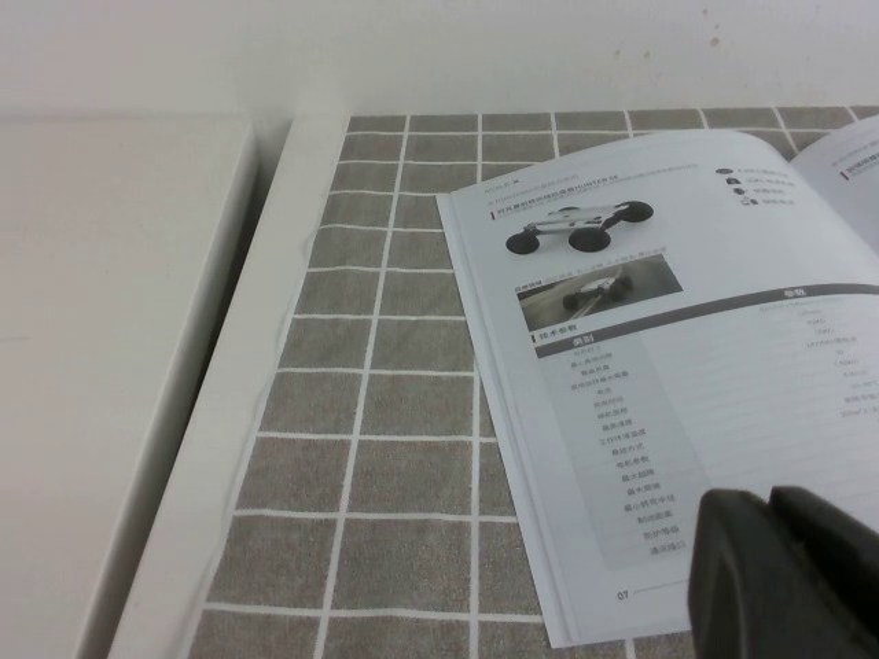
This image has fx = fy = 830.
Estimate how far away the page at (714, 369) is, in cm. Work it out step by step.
Actual size ≈ 17.2 cm
Edges: (496, 426), (869, 329)
Apparent size = √((869 - 496)² + (426 - 329)²) = 385 px
Distance = focal length × actual size / apparent size = 830 × 17.2 / 385 = 37.1 cm
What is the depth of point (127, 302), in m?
0.43
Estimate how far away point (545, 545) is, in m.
0.31
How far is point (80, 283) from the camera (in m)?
0.45
